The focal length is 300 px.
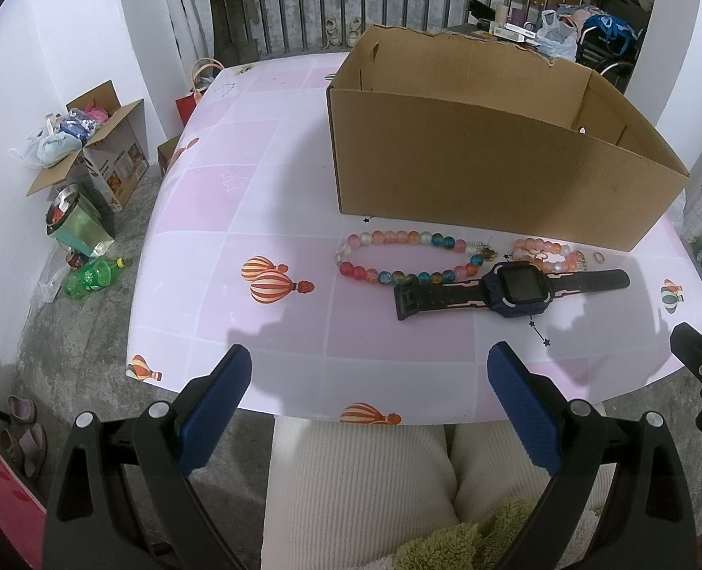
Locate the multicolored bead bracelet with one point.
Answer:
[403, 259]

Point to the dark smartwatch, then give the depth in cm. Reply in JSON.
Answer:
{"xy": [514, 289], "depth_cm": 19.1}

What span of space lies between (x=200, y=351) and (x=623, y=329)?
0.34 meters

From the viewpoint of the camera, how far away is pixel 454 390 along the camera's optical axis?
17.9 centimetres

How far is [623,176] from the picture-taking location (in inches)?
5.85

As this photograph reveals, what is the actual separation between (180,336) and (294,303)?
0.10 metres

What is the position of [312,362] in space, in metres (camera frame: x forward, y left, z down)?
(0.195, 0.026, 0.051)

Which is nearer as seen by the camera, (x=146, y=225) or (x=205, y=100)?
(x=205, y=100)

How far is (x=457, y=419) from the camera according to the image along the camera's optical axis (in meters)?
0.17

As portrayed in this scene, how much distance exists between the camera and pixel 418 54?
283 millimetres

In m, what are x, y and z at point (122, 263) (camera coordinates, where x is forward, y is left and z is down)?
(0.803, 0.768, -0.059)

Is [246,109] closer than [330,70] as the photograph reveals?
Yes

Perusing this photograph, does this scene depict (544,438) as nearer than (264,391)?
Yes

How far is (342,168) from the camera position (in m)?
0.21

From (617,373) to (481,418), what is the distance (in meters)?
0.13

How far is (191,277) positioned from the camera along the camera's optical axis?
23.4 cm

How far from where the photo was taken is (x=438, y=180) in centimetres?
20.6

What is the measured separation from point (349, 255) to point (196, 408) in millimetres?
176

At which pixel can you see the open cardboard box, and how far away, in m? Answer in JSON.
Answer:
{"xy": [492, 168], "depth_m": 0.184}

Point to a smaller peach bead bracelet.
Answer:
[546, 252]

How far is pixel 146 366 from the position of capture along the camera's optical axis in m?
0.20

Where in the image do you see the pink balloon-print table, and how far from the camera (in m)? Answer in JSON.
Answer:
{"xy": [221, 208], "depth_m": 0.270}
